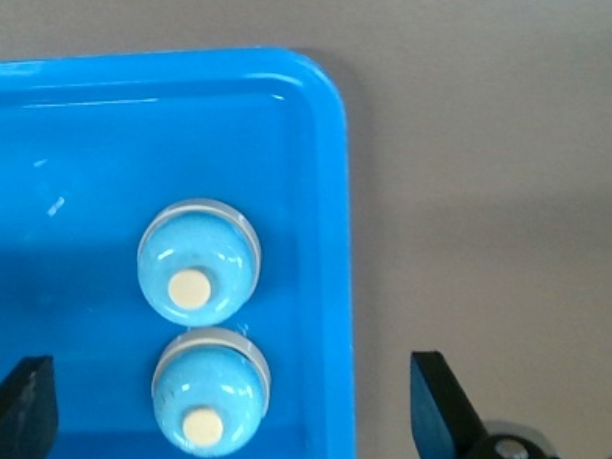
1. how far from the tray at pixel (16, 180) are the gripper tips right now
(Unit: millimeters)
203
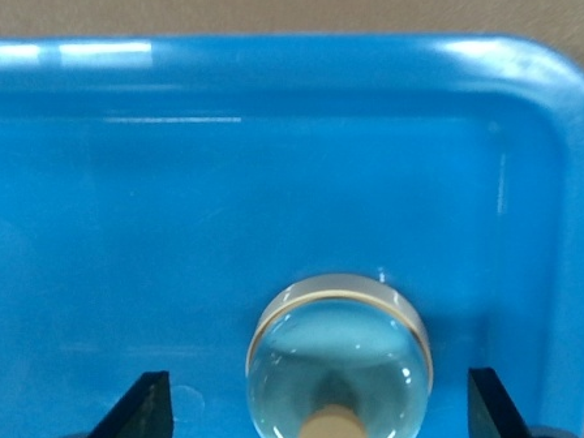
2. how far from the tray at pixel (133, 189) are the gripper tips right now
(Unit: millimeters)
88
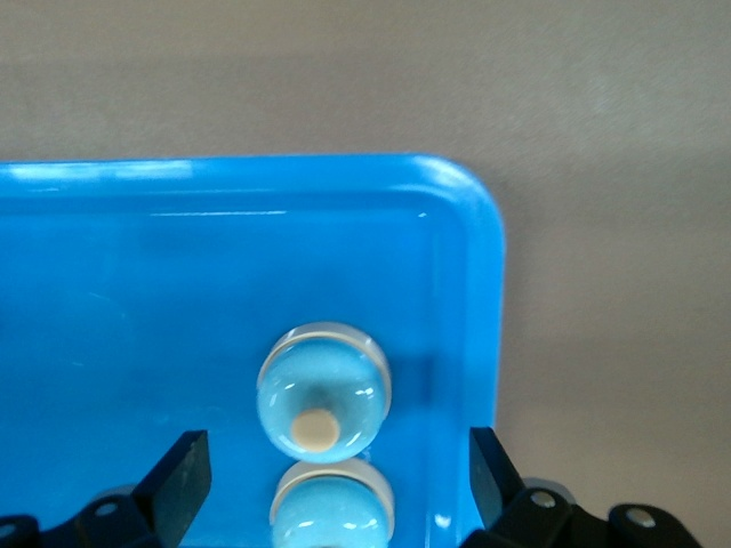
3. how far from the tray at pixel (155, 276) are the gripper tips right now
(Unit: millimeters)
119
